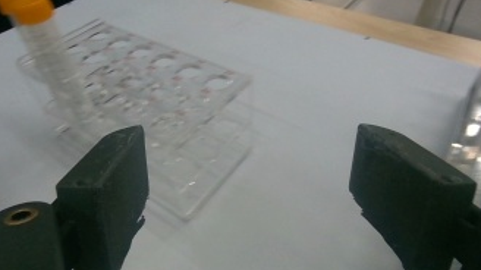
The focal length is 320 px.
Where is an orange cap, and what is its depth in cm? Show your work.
Position in the image: (31, 8)
Endpoints: (12, 15), (50, 2)
Apparent size = sqrt((50 - 12)**2 + (15 - 2)**2) = 40 px
Real size ~ 2.2 cm
Depth = focal length * real size / apparent size = 320 * 2.2 / 40 = 17.6 cm
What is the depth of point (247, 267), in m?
0.194
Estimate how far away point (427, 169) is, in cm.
7.4
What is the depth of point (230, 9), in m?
0.431
